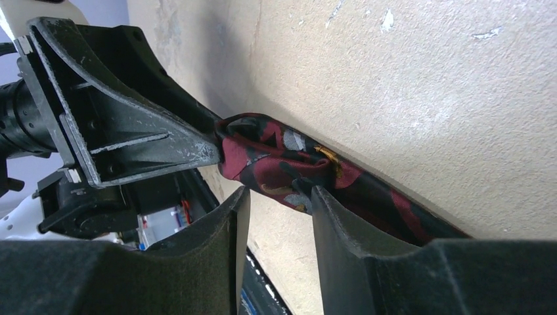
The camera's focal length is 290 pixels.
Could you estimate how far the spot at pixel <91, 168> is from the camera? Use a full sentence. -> From where the picture was taken, the spot at pixel <91, 168> is about 17.7 cm away.
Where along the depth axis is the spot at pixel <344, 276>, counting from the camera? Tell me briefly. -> The spot at pixel <344, 276> sits 7.0 cm from the camera.
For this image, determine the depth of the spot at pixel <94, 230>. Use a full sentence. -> The photo places the spot at pixel <94, 230> at a depth of 31.4 cm.
